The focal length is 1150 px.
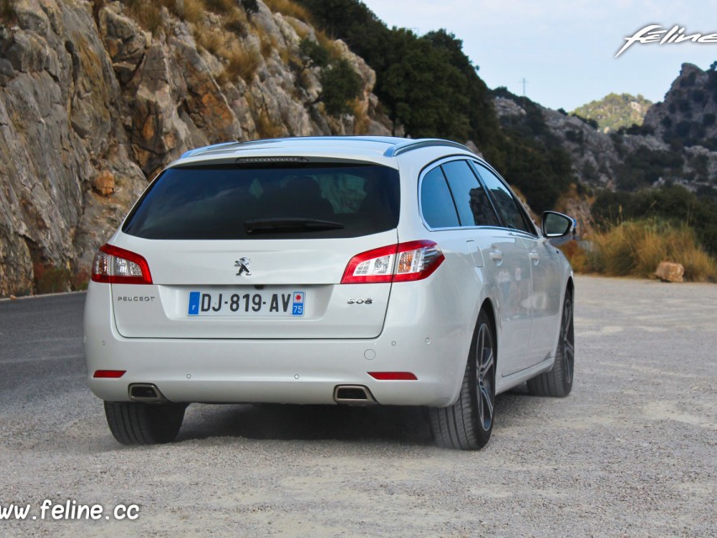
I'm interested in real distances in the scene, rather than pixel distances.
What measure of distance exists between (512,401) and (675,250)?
59.2ft

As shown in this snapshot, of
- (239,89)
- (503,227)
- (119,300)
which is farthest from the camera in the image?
(239,89)

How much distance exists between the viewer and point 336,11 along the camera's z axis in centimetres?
7394

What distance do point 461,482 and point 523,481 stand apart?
29cm

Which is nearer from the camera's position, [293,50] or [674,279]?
[674,279]

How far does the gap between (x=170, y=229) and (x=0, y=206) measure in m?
15.9

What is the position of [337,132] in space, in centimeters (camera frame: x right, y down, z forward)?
(-97, -633, 5347)

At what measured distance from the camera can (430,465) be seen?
18.7 ft

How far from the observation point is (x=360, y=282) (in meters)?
5.54

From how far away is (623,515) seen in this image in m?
4.64

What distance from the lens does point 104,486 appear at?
5114mm

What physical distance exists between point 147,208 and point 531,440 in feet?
8.17

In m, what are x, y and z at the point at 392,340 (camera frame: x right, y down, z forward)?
(0.16, 0.34, 5.50)

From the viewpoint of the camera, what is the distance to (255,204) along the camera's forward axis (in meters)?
5.89

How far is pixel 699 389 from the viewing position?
8.63 metres

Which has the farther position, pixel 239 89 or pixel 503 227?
pixel 239 89

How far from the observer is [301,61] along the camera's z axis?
52657mm

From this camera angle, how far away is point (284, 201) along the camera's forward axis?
5867 mm

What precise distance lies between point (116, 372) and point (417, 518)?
6.45ft

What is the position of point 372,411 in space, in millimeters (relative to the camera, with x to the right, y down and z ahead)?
(95, 944, 7641)

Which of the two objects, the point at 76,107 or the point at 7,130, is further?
the point at 76,107

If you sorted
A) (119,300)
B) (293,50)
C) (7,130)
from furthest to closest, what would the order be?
(293,50)
(7,130)
(119,300)

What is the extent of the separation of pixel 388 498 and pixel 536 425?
235 cm
